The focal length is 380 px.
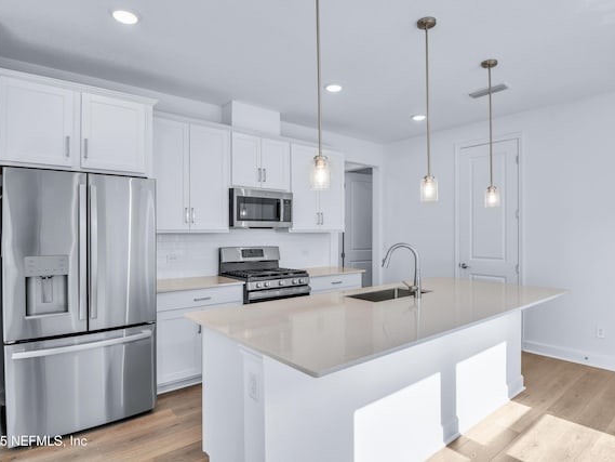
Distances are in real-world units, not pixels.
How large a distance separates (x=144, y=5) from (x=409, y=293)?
2.58 meters

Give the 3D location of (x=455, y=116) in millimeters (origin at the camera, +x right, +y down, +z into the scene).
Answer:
(1720, -1330, 4356)

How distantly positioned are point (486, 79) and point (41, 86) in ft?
11.3

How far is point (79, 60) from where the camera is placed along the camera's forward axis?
115 inches

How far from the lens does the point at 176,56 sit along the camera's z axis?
2.88 metres

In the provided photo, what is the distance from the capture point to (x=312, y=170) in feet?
7.14

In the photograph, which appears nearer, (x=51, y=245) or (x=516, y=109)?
(x=51, y=245)

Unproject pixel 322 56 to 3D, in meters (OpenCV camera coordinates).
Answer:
(0.12, -1.33, 2.88)

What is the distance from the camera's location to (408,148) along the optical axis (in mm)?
5396

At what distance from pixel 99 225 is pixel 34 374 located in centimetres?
101

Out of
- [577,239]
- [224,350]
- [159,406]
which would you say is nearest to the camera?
[224,350]

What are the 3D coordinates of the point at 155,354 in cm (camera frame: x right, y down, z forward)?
(-115, 93, 287)

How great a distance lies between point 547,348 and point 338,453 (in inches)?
133

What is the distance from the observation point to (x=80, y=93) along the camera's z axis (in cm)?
268

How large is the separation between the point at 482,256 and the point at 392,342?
3.51 metres

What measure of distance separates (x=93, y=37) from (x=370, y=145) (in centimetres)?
381

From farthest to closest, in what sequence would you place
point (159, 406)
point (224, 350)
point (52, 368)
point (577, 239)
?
point (577, 239) > point (159, 406) > point (52, 368) > point (224, 350)

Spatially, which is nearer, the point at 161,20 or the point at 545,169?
the point at 161,20

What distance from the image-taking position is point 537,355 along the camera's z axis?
13.3 ft

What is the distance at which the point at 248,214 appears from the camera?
12.5ft

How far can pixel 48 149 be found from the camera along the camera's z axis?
255cm

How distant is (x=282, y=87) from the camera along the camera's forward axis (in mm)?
3481

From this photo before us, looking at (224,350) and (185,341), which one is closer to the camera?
(224,350)
